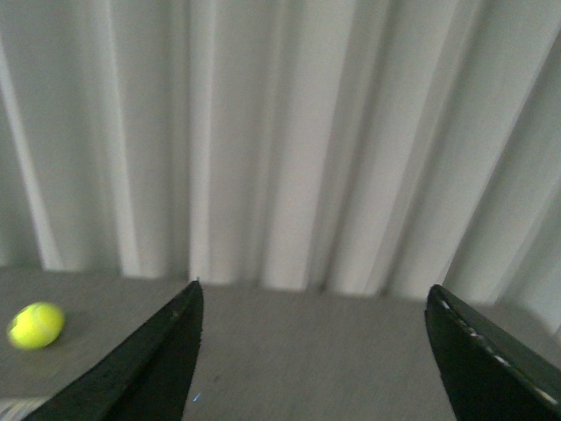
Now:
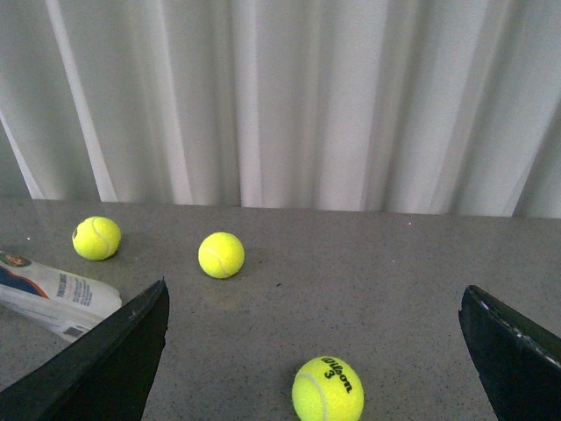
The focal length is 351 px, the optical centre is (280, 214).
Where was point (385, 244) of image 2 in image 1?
[320, 330]
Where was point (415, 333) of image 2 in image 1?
out of view
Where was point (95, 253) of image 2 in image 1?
[36, 341]
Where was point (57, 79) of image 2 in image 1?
[8, 154]
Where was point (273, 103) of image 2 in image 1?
[224, 194]
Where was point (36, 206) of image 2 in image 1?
out of view
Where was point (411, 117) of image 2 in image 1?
[351, 212]
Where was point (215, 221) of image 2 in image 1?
[162, 298]
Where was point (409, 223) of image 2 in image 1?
[345, 306]
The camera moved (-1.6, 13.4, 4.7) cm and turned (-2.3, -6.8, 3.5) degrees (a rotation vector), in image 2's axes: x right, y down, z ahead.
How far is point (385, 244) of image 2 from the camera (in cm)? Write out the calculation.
Same point in image 1: (320, 330)
Lens distortion: small
With the camera's turn undone = (320, 330) rotated by (2.3, 6.8, -3.5) degrees = (369, 313)
Shift in y = 313 - 244 = 69 px
Pixels from centre = 313 - 214 = 99 px
Depth = (focal length * move down - pixels from centre * move ahead) / shift = (351 * 13.4 - 99 * 4.7) / 69 = (4703.4 - 465.3) / 69 = 4238.1 / 69 = 61.4 cm
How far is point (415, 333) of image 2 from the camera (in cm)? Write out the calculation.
Same point in image 1: out of view, so can't triangulate
Depth by eye ≈ 43.8 cm
